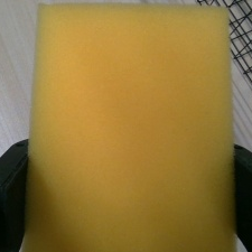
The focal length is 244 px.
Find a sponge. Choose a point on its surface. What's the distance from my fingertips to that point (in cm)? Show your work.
Where the fingertips would meet: pixel (119, 148), depth ~ 11.2 cm
Sponge: pixel (132, 139), depth ~ 7.6 cm
Forward = object depth - fingertip depth = 7.6 - 11.2 = -3.6 cm
Right of the fingertips ~ 0.1 cm
Down from the fingertips ~ -0.5 cm
Distance = sqrt(forward**2 + right**2 + down**2) = sqrt((-3.6)**2 + 0.1**2 + (-0.5)**2) = 3.6 cm
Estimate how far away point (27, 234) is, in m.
0.077
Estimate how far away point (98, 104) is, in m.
0.076
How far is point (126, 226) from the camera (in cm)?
7.5
